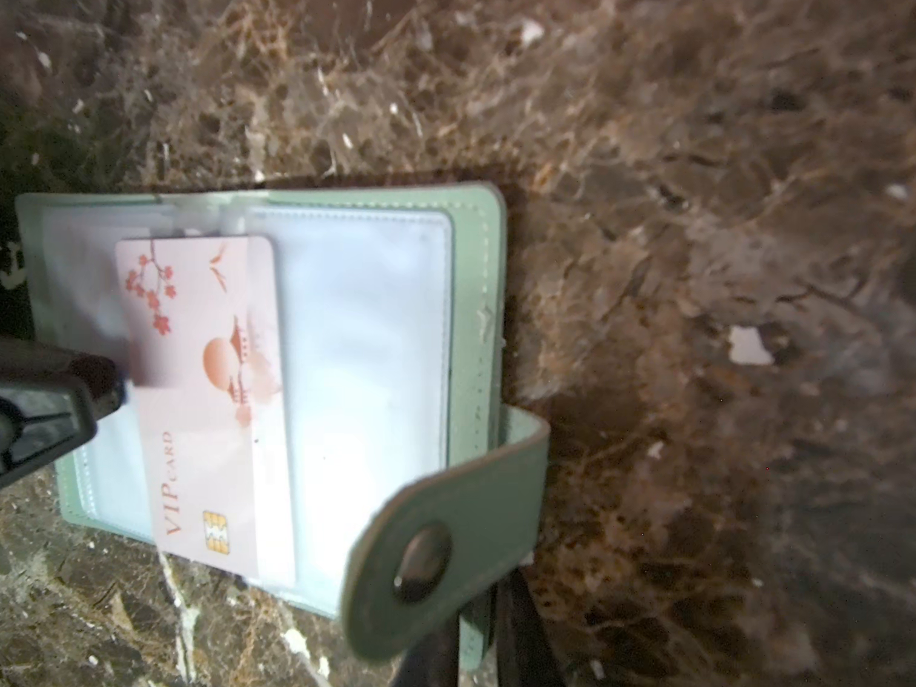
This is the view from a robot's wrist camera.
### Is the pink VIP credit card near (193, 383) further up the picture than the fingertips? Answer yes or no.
Yes.

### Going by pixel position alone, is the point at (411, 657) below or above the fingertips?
Below.

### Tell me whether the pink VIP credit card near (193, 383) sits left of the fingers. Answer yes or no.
Yes.

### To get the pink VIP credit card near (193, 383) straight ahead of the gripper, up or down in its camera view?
up

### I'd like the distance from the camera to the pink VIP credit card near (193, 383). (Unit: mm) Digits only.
109

